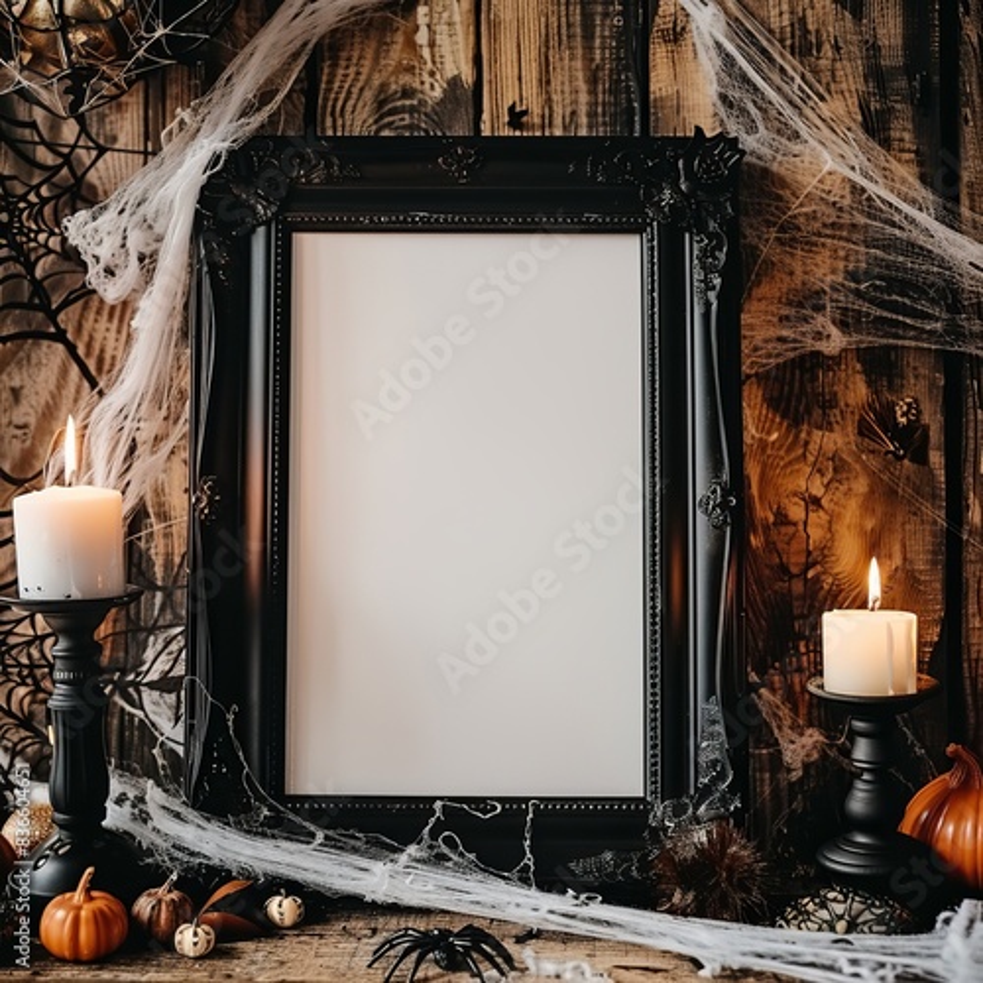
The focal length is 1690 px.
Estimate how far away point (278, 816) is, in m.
1.12
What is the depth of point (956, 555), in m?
1.17
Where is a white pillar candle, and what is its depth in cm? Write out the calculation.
Position in the image: (69, 539)
Edge pixels: (69, 417), (69, 596)
Size in the image = 596 - 417 = 179 px
Actual size ≈ 11.1 cm
Distance = focal length · actual size / size in the image = 1690 · 11.1 / 179 = 104.8 cm
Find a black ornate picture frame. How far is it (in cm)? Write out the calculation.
Position in the image: (274, 462)
Edge pixels: (409, 840), (504, 138)
Size in the image = √((504 - 409)² + (840 - 138)²) = 708 px
Actual size ≈ 47.2 cm
Distance = focal length · actual size / size in the image = 1690 · 47.2 / 708 = 112.7 cm
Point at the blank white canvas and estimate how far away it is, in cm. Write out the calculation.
Position in the image: (466, 516)
Edge pixels: (466, 232), (466, 795)
Size in the image = 795 - 232 = 563 px
Actual size ≈ 37.7 cm
Distance = focal length · actual size / size in the image = 1690 · 37.7 / 563 = 113.2 cm
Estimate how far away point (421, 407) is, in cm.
113.7
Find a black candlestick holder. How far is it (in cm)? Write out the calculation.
Position in the image: (873, 789)
Edge pixels: (869, 881), (877, 696)
Size in the image = √((877 - 869)² + (881 - 696)²) = 185 px
Actual size ≈ 11.7 cm
Distance = focal length · actual size / size in the image = 1690 · 11.7 / 185 = 106.9 cm
